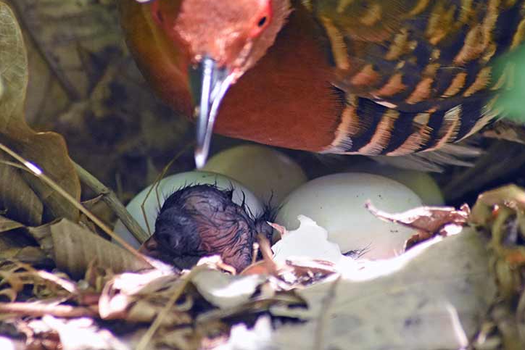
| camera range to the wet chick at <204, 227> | 269 mm. |
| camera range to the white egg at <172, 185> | 286 mm. |
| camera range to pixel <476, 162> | 309 mm. |
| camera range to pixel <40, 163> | 261 mm. |
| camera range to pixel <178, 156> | 307 mm. |
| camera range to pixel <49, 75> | 306 mm. |
